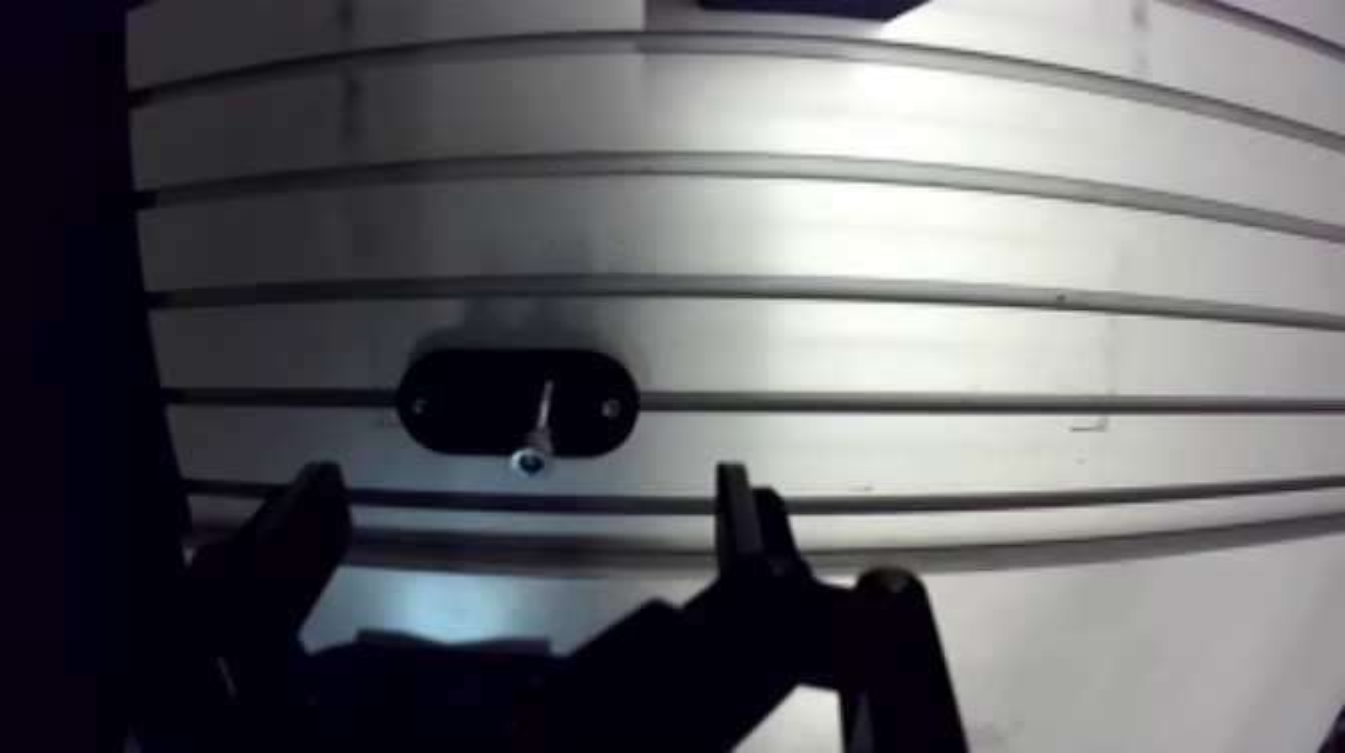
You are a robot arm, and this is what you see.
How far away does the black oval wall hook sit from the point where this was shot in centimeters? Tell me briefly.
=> About 31.4 cm from the camera.
